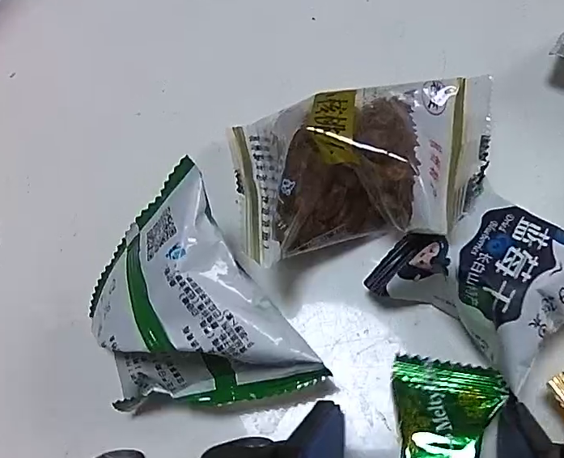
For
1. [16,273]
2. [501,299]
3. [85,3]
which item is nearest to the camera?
[501,299]

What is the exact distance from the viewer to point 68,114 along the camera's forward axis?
0.696 feet

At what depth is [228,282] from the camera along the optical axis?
144 millimetres

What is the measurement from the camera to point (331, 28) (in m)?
0.209

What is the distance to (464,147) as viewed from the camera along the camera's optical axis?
0.152 m

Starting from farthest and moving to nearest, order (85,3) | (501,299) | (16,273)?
(85,3) → (16,273) → (501,299)

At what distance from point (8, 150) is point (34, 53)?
4.6cm

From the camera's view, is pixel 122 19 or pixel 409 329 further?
pixel 122 19

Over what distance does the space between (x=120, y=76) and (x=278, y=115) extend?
0.255ft

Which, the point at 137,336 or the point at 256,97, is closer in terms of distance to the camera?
the point at 137,336

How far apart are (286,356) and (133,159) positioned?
0.305 ft

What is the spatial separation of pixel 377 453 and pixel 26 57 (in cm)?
20.2

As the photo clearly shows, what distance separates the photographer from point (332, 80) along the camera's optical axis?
199 millimetres

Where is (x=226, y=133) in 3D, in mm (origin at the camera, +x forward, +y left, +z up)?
(190, 18, 30)

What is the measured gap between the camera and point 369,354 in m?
0.161

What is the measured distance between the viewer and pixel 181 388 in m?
0.155

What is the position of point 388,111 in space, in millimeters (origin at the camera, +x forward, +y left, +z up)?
(156, -27, 31)

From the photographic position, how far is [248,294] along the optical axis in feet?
0.483

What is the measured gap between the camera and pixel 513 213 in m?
0.145

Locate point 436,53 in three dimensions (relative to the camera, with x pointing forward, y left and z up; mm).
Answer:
(198, -51, 62)

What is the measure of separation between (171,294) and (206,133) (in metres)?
0.073

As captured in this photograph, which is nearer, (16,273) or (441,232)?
(441,232)

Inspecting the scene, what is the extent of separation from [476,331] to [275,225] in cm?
5.7
